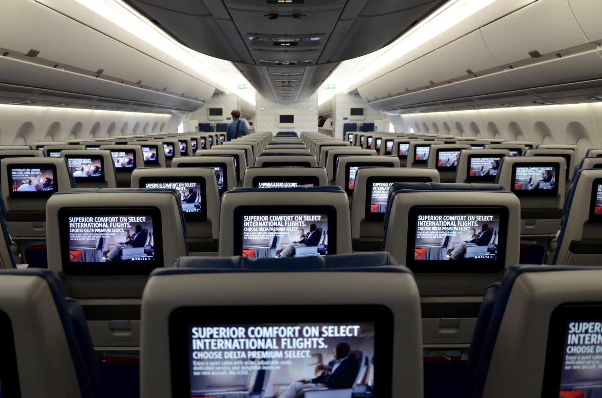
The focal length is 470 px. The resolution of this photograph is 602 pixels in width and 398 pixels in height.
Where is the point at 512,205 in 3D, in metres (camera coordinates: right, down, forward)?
(1.20, 0.04, 2.68)

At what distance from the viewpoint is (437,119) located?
25.2 metres

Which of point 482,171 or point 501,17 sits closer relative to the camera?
point 482,171

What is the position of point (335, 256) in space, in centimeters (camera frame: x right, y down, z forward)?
(9, 15, 122)

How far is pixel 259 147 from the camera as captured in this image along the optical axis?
12755 millimetres

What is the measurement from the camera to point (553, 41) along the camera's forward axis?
305 inches

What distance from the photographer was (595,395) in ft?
3.85

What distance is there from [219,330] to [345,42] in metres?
8.70

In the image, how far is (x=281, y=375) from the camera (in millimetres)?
1113

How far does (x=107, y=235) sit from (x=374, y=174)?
7.70 feet

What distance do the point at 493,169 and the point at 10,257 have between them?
6.06 m

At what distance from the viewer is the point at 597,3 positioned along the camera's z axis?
6.17 meters

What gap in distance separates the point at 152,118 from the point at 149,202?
90.4 ft

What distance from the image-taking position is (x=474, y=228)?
9.07ft

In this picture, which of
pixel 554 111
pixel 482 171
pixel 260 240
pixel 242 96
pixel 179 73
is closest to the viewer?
pixel 260 240

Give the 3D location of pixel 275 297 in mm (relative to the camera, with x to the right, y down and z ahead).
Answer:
(-57, 218, 1050)

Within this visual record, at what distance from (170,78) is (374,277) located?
725 inches

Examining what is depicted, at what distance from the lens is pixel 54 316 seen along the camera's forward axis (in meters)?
1.15

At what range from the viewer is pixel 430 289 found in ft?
9.70

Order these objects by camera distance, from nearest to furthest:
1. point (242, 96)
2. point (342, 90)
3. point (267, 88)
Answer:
point (267, 88) < point (342, 90) < point (242, 96)

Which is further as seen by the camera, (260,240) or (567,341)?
(260,240)

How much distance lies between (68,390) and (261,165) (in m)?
4.34

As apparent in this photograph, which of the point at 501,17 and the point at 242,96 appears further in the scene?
the point at 242,96
